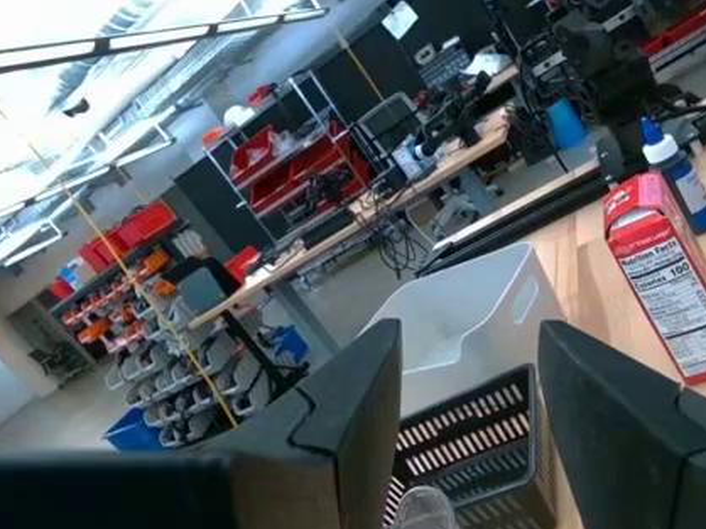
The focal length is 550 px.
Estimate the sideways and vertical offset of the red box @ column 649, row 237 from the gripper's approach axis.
12.0 centimetres to the right; 4.4 centimetres down

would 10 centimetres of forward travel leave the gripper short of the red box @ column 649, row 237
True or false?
true

